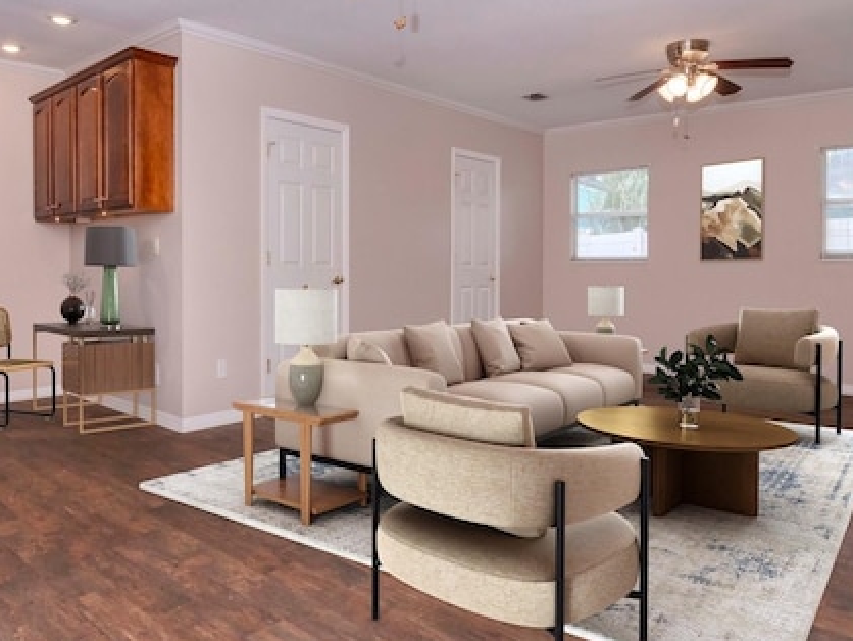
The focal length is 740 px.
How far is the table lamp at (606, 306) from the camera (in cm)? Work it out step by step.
Edge pixels: (606, 285), (606, 333)
Actual size ≈ 36.2 cm
Size in pixels = 333 - 285 = 48 px
Distance = focal length · actual size / size in pixels = 740 · 36.2 / 48 = 558.1 cm
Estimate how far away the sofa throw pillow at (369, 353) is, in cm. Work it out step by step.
Edge pixels: (346, 352), (392, 363)
Actual size ≈ 23.4 cm
Size in pixels = √((392 - 346)² + (363 - 352)²) = 47 px
Distance = focal length · actual size / size in pixels = 740 · 23.4 / 47 = 368.4 cm
